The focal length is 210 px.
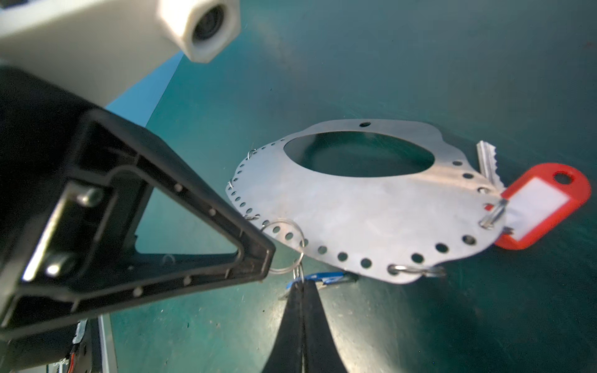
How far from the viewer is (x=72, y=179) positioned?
5.9cm

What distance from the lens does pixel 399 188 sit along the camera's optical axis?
11.2 centimetres

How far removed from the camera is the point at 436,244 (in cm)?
8.7

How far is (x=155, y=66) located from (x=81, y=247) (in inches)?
2.75

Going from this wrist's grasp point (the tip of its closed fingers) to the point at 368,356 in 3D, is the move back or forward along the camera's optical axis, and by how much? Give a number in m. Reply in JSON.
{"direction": "forward", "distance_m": 0.027}

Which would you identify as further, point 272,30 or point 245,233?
point 272,30

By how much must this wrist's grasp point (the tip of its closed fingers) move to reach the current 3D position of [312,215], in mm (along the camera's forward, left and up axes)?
(26, -8, 26)

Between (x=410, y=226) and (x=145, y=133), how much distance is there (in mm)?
113

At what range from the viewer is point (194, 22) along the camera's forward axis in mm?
79

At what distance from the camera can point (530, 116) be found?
116mm

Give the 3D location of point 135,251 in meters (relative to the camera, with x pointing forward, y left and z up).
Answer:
(0.088, 0.070, -0.032)

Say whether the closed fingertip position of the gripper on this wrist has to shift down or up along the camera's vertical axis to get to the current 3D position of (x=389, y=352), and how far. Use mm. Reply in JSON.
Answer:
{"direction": "down", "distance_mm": 45}

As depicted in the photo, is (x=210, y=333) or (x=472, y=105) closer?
(x=472, y=105)

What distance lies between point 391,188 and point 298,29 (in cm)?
25.2

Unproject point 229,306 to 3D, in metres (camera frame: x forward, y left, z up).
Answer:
(0.190, 0.065, -0.116)

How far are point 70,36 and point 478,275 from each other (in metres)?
0.189

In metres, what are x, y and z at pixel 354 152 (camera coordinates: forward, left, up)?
(0.171, -0.043, 0.014)

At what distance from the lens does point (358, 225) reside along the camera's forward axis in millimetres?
105

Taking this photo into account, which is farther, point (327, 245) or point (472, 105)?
point (472, 105)

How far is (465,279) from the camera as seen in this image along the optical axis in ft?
0.357

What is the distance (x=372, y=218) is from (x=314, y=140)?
0.106 metres

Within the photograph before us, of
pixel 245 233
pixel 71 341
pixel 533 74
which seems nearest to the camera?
pixel 245 233

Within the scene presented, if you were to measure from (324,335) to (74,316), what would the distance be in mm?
79

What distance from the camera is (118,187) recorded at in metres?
0.070

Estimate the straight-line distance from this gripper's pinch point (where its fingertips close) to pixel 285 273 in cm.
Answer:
8.0

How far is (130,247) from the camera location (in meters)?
0.084

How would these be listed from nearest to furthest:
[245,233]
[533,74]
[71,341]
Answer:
1. [245,233]
2. [533,74]
3. [71,341]
